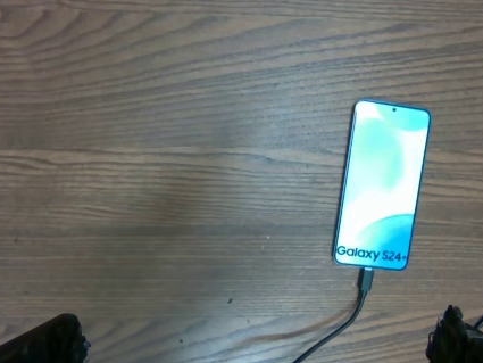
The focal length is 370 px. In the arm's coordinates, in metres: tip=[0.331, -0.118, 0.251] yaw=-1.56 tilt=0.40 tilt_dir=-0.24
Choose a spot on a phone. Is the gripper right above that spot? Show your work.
Phone: at (391, 125)
Going straight down, the gripper lands at: (234, 222)
Offset right in the image ≈ 0.148 m
Offset up in the image ≈ 0.094 m
Image right, in the arm's axes = (cos(yaw), sin(yaw)) = (cos(-1.56), sin(-1.56)) = (0.011, -1.000)
Image up, in the arm's axes = (-sin(yaw), cos(yaw)) = (1.000, 0.011)
Move = offset right × image right + offset up × image up = 0.148 × (0.011, -1.000) + 0.094 × (1.000, 0.011) = (0.096, -0.147) m
Goal = tip + move = (0.331, -0.118) + (0.096, -0.147) = (0.427, -0.265) m
Length of the move = √(0.096² + (-0.147)²) = 0.176 m
Lined up (within 0.02 m)? 0.176 ≥ 0.02, so no
